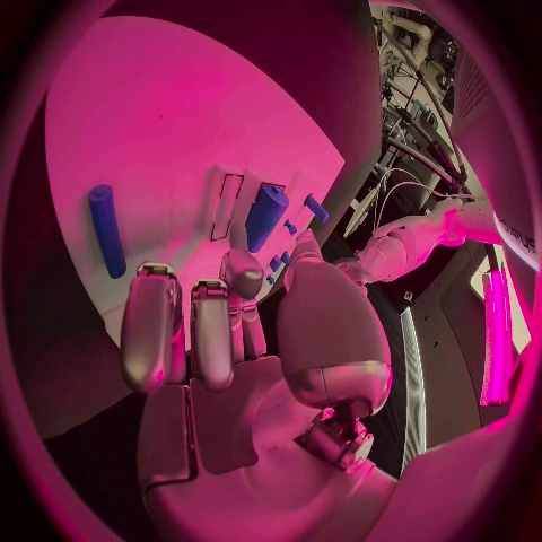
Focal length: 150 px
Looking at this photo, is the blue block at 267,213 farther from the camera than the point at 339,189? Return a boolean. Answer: false
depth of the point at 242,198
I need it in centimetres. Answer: 12.6 cm
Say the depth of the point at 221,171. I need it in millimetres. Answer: 100 mm
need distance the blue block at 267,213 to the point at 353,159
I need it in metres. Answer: 0.322 m
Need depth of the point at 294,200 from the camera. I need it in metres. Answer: 0.206 m
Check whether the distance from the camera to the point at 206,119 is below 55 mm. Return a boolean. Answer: false
